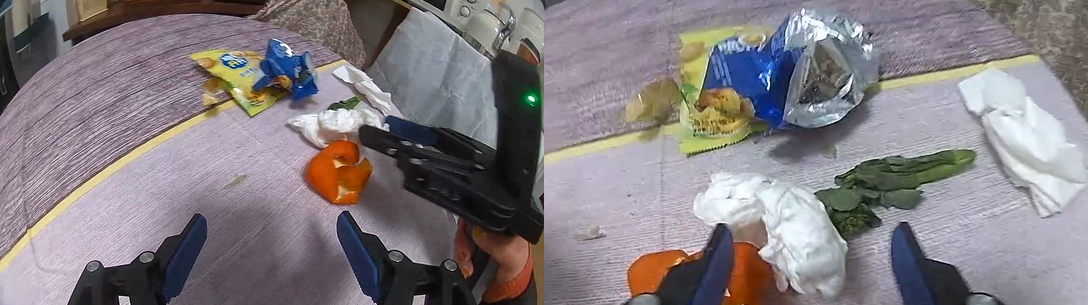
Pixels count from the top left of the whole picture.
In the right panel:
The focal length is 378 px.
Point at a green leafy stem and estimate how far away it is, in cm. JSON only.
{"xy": [892, 181], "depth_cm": 18.6}
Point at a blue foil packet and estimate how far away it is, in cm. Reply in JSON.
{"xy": [793, 72], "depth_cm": 20.0}
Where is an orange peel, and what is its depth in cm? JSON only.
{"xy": [750, 272], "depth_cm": 13.6}
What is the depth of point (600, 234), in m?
0.18
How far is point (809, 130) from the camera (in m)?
0.23
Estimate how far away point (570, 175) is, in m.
0.21
